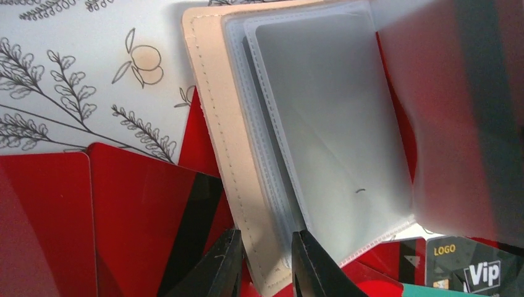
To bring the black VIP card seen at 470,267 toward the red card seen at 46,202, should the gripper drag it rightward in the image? no
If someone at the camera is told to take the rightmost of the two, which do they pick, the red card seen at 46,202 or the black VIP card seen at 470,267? the black VIP card
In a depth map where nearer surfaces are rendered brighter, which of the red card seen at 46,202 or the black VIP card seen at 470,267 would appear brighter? the red card
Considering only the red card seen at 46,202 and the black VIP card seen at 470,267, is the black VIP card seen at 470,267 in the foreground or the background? the background
